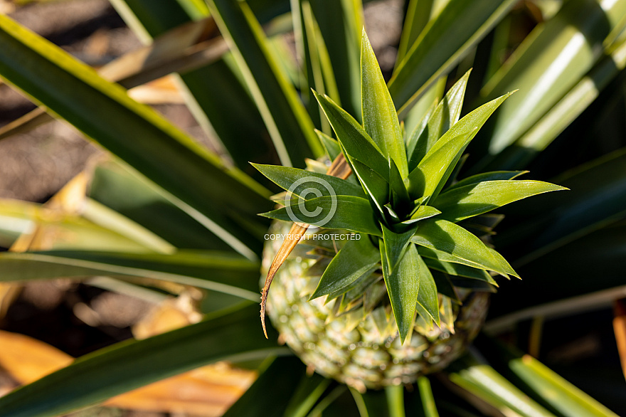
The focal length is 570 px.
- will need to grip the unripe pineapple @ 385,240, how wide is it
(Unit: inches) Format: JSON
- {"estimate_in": 5.0}
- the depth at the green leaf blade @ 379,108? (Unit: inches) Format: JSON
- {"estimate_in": 10.5}
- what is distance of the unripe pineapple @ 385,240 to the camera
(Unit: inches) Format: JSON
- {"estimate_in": 10.3}
